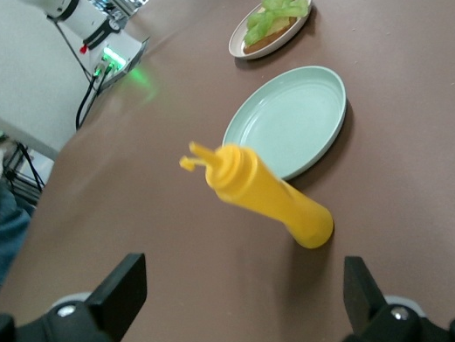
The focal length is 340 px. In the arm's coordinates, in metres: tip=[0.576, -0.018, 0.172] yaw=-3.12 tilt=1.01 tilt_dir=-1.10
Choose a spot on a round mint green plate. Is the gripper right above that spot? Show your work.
Round mint green plate: at (290, 121)
Going straight down, the gripper lands at: (377, 332)
Offset right in the image ≈ -0.062 m
Offset up in the image ≈ 0.277 m
Image right, in the arm's axes = (cos(yaw), sin(yaw)) = (cos(-3.12), sin(-3.12)) = (-1.000, -0.022)
Image up, in the arm's axes = (-sin(yaw), cos(yaw)) = (0.022, -1.000)
Move = offset right × image right + offset up × image up = -0.062 × (-1.000, -0.022) + 0.277 × (0.022, -1.000) = (0.068, -0.276) m
Goal = tip + move = (0.576, -0.018) + (0.068, -0.276) = (0.644, -0.294) m
Length of the move = √(0.068² + (-0.276)²) = 0.284 m
Lined up (within 0.02 m)? 0.284 ≥ 0.02, so no
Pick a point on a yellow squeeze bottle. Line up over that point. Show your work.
Yellow squeeze bottle: at (237, 175)
Going straight down, the gripper lands at: (377, 332)
Offset right in the image ≈ -0.039 m
Offset up in the image ≈ 0.091 m
Image right, in the arm's axes = (cos(yaw), sin(yaw)) = (cos(-3.12), sin(-3.12)) = (-1.000, -0.022)
Image up, in the arm's axes = (-sin(yaw), cos(yaw)) = (0.022, -1.000)
Move = offset right × image right + offset up × image up = -0.039 × (-1.000, -0.022) + 0.091 × (0.022, -1.000) = (0.041, -0.090) m
Goal = tip + move = (0.576, -0.018) + (0.041, -0.090) = (0.617, -0.108) m
Length of the move = √(0.041² + (-0.090)²) = 0.099 m
Lined up before the move (within 0.02 m)? 0.099 ≥ 0.02, so no
